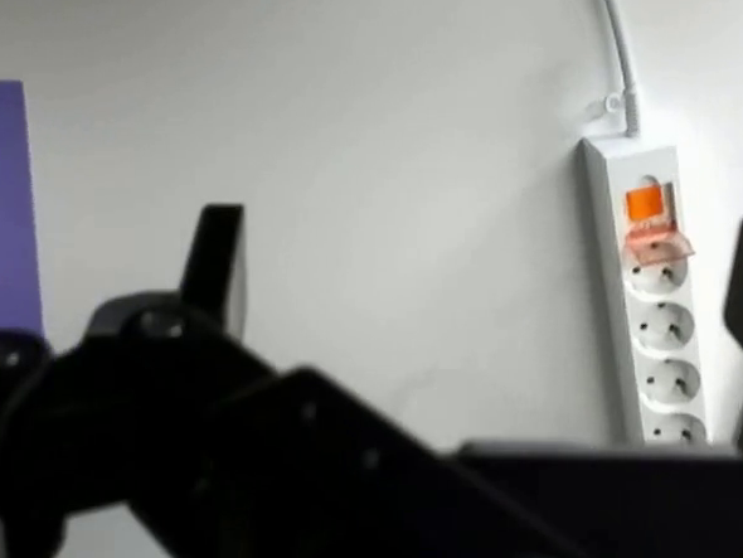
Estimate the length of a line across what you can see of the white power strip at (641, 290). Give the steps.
Real span ≈ 5.5 cm
Opposite edges: (606, 296), (691, 283)
Span in the image = √((691 − 606)² + (296 − 283)²) = 86 px
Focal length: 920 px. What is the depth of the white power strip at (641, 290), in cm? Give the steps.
Depth = focal length × real span ÷ span in the image = 920 × 5.5 ÷ 86 = 58.8 cm
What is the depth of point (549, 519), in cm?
8.3
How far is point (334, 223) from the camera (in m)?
0.618
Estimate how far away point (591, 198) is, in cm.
61.8
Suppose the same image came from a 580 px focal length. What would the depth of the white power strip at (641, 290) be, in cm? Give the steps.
Depth = focal length × real span ÷ span in the image = 580 × 5.5 ÷ 86 = 37.1 cm
